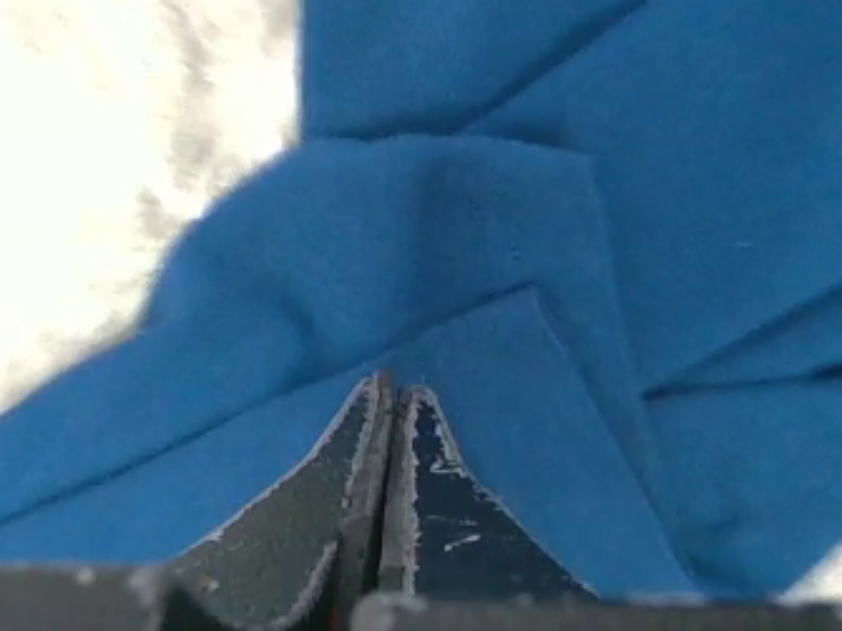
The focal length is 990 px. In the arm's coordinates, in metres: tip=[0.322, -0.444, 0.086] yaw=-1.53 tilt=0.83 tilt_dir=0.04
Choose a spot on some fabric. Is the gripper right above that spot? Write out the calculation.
Fabric: at (762, 31)
Spot straight below the gripper: (409, 373)
Error right in the picture ≈ 0.066 m
Error up in the picture ≈ 0.066 m
Picture right, in the arm's axes = (cos(yaw), sin(yaw)) = (cos(-1.53), sin(-1.53)) = (0.041, -0.999)
Picture up, in the arm's axes = (-sin(yaw), cos(yaw)) = (0.999, 0.041)
Move = error right · picture right + error up · picture up = 0.066 · (0.041, -0.999) + 0.066 · (0.999, 0.041) = (0.069, -0.063) m
New position = tip + move = (0.322, -0.444) + (0.069, -0.063) = (0.391, -0.507) m
Length of the move = √(0.069² + (-0.063)²) = 0.093 m
Lined up (within 0.02 m)? 0.093 ≥ 0.02, so no
